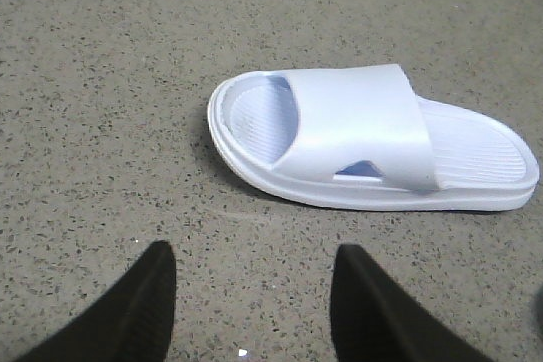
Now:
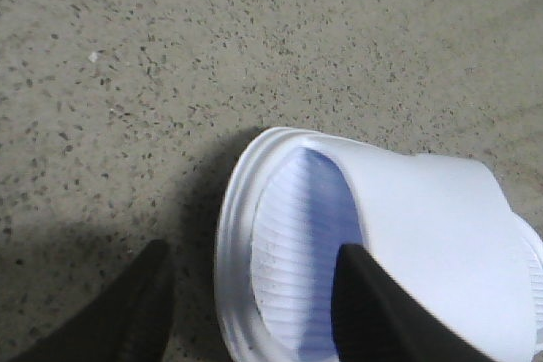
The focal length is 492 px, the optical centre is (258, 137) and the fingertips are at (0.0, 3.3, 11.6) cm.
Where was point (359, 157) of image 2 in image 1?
[298, 72]
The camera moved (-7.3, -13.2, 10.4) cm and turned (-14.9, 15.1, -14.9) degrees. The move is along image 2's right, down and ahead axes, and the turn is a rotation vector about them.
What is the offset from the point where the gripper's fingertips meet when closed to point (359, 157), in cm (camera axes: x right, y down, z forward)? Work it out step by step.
Match in image 1: (298, 72)
Lens distortion: small
Without the rotation = (298, 72) rotated by (14.9, -15.1, 14.9) degrees = (201, -70)
Shift in y = -70 - 157 = -227 px
Pixels from centre = -70 - 137 = -207 px
Depth = (focal length * move down - pixels from centre * move ahead) / shift = (492 * (-13.2) - (-207) * 10.4) / (-227) = (-6494.4 - (-2152.8)) / (-227) = -4341.6 / (-227) = 19.1 cm
Right of the camera = (x - centre x) * depth / focal length = (359 - 258) * 19.1 / 492 = 3.9 cm
Down from the camera = (y - centre y) * depth / focal length = (157 - 137) * 19.1 / 492 = 0.8 cm
From the fingertips = (right, down, depth) - fingertips = (3.9, 0.8, 19.1) - (0.0, 3.3, 11.6) = (3.9, -2.5, 7.5) cm
If I closed now, would that point be between the fingertips? no
